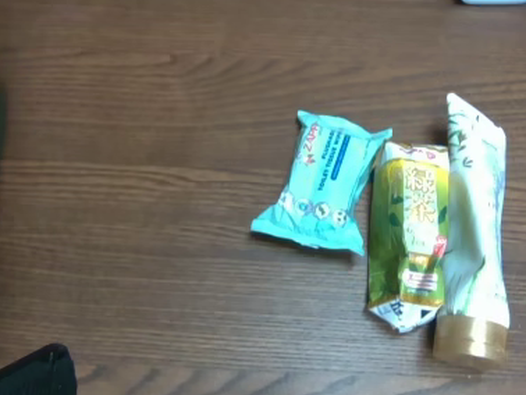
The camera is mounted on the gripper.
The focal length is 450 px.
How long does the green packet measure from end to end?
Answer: around 14 cm
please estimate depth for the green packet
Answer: around 33 cm
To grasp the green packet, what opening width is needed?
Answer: around 6 cm
